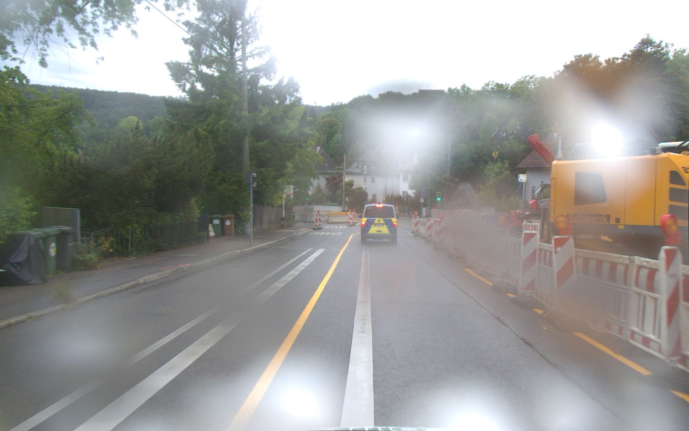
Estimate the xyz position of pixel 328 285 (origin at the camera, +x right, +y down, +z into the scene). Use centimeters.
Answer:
(-46, 153, 1266)

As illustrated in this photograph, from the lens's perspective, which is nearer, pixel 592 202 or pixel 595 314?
pixel 595 314

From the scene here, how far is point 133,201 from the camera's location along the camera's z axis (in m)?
18.5

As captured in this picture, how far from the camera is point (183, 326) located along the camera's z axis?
7.96 metres

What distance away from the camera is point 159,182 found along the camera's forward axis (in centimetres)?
1941

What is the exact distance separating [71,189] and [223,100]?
1385cm

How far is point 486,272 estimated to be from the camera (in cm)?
1569

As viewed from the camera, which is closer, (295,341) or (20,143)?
(295,341)

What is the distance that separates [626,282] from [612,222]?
173 inches

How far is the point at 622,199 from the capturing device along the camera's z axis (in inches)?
438

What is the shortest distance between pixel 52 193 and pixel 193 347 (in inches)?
527

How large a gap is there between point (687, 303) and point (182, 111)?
29.8 m

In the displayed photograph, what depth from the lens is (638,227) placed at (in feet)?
35.4

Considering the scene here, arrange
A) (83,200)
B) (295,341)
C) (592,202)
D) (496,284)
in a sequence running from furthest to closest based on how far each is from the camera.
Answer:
1. (83,200)
2. (496,284)
3. (592,202)
4. (295,341)

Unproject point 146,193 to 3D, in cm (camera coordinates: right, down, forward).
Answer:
(-688, -60, 1957)

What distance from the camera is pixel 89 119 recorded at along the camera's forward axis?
108ft

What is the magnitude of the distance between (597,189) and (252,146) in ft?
74.8

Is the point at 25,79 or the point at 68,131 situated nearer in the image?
the point at 25,79

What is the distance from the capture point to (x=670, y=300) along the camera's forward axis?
18.2ft

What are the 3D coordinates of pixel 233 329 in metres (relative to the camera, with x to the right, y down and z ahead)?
(-1.54, 1.48, 7.66)

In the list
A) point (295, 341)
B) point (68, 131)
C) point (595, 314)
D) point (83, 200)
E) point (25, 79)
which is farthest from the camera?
point (68, 131)

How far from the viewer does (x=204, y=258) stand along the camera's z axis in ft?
56.6

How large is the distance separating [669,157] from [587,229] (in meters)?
1.87
